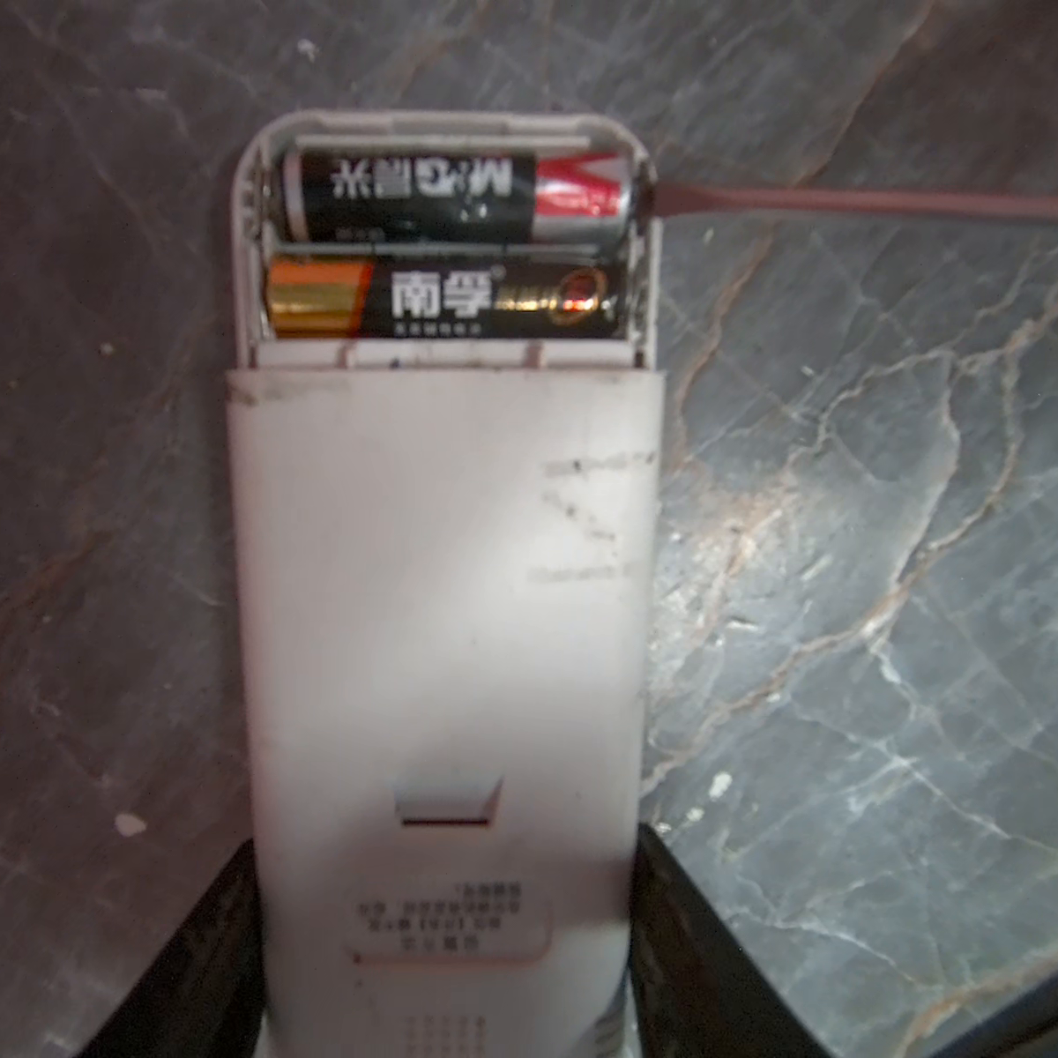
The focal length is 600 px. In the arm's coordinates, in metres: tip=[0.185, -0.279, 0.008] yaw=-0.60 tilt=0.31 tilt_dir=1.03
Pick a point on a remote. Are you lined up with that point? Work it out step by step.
Remote: at (443, 596)
Where the gripper would land: (438, 869)
Offset right in the image ≈ 0.001 m
Offset up in the image ≈ 0.046 m
Image right, in the arm's axes = (cos(yaw), sin(yaw)) = (cos(-0.60), sin(-0.60)) = (0.825, -0.565)
Image up, in the arm's axes = (-sin(yaw), cos(yaw)) = (0.565, 0.825)
Move = offset right × image right + offset up × image up = 0.001 × (0.825, -0.565) + 0.046 × (0.565, 0.825) = (0.027, 0.037) m
Goal = tip + move = (0.185, -0.279) + (0.027, 0.037) = (0.212, -0.242) m
Distance to move = √(0.027² + 0.037²) = 0.046 m
Lined up (within 0.02 m)? 0.046 ≥ 0.02, so no
